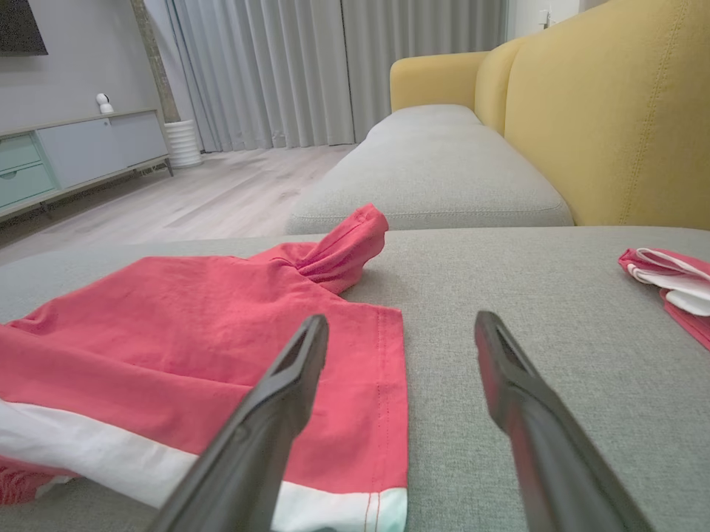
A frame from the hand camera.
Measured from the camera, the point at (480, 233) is 44 cm away.
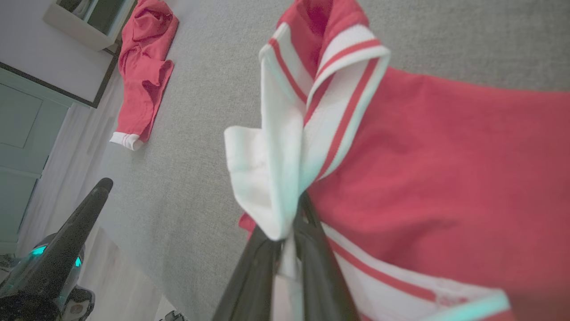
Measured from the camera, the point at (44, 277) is 14 cm away.
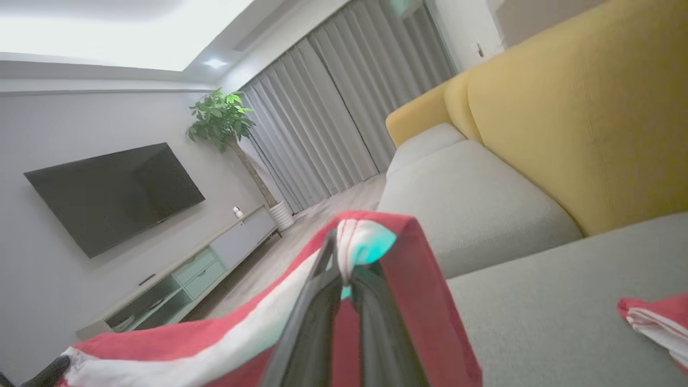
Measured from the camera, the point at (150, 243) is 235 cm away.
